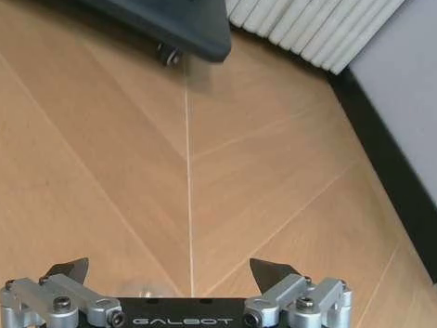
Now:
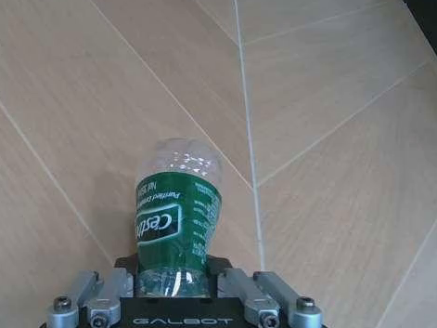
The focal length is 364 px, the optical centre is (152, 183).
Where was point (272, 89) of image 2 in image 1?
[215, 202]
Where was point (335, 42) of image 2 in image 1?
[275, 148]
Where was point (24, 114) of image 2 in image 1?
out of view
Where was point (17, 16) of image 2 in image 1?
out of view
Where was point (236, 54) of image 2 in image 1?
[184, 169]
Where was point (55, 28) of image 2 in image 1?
[19, 158]
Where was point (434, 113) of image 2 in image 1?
[362, 212]
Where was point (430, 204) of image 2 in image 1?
[354, 307]
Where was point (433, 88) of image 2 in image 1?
[362, 187]
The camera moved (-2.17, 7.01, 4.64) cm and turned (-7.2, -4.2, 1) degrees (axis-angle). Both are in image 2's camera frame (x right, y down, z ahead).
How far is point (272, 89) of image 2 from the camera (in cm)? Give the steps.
Same point in image 1: (215, 202)
Lens distortion: small
Corrected for the turn = (215, 202) rotated by (7.2, 4.2, -1) degrees = (243, 155)
Parallax in y = 155 - 89 = 66 px
Pixels from centre = 155 - 183 = -28 px
Depth = (focal length × move down - pixels from centre × move ahead) / parallax = (364 × 7.01 - (-28) × 4.64) / 66 = (2551.64 - (-129.92)) / 66 = 2681.56 / 66 = 40.6 cm
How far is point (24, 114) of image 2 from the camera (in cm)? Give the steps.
Same point in image 1: out of view, so can't triangulate
Estimated depth ≈ 26.8 cm
